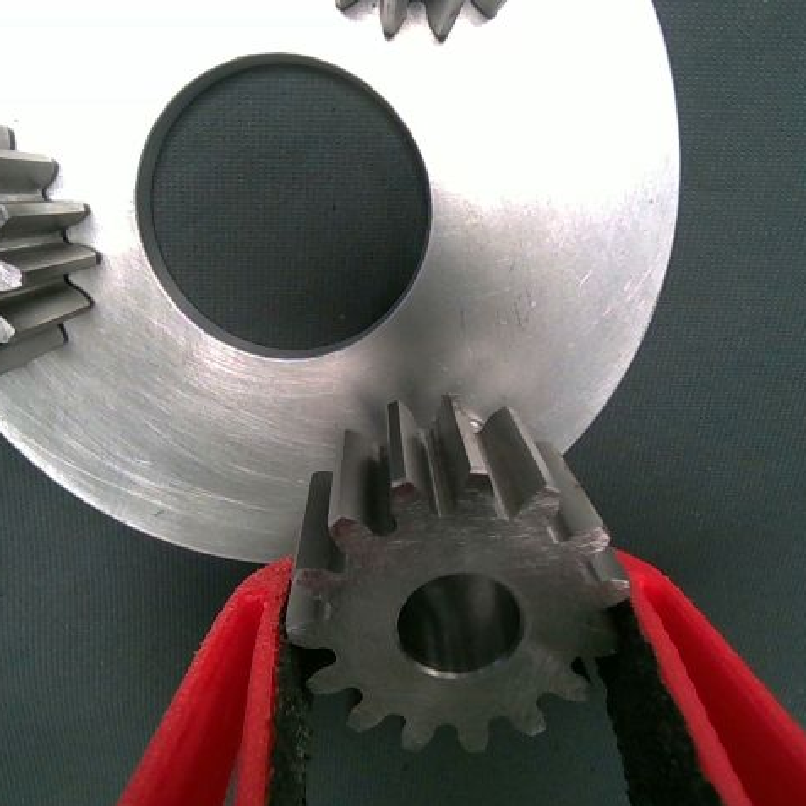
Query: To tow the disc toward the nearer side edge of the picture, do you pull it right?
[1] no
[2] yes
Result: [1]
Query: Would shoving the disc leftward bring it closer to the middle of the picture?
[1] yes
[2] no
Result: [2]
